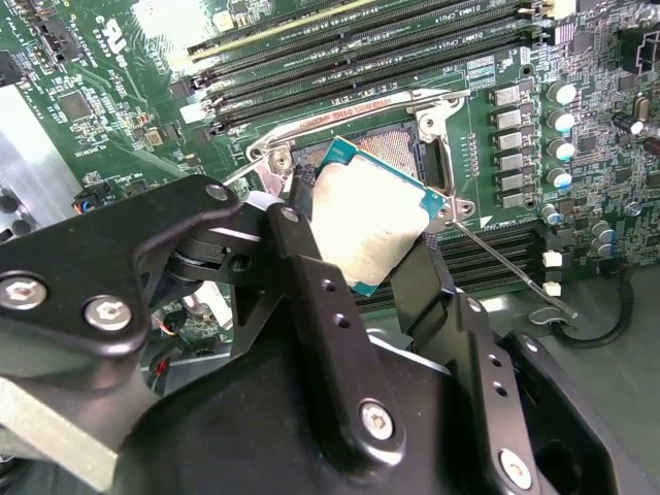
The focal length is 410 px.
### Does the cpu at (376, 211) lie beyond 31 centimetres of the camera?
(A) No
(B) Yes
(A)

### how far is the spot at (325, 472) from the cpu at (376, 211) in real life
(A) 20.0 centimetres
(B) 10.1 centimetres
(B)

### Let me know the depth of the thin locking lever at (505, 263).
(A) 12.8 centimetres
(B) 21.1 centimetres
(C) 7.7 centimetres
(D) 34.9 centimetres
(B)

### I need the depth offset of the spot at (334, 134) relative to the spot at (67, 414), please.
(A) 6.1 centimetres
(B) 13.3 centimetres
(B)

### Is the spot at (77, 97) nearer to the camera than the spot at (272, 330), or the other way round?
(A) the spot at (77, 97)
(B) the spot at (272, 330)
(B)

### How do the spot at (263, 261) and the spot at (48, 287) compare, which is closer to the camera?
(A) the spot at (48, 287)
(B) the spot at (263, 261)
(A)

